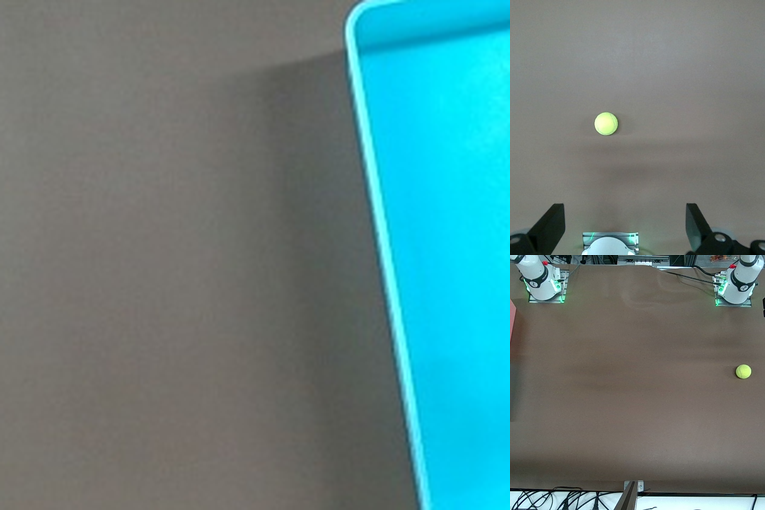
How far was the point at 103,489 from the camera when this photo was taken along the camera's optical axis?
0.561 meters

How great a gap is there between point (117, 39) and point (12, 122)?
0.251 feet

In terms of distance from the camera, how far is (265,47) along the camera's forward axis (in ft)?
1.764

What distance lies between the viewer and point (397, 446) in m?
0.559

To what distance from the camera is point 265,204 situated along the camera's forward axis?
546 millimetres

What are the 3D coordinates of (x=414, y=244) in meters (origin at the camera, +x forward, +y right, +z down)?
(0.550, 0.093, -0.005)

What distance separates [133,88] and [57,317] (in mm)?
142

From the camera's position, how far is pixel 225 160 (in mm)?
543

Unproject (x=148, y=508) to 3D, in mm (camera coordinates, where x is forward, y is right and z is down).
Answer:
(562, -64, 154)

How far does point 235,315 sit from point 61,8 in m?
0.203

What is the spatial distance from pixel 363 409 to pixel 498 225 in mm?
134

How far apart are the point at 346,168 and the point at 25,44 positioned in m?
0.198

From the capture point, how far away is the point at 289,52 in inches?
21.18

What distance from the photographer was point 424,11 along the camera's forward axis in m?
0.473

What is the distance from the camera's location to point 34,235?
547 mm

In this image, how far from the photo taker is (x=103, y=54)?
538mm

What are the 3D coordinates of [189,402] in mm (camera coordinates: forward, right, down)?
(556, -39, 88)
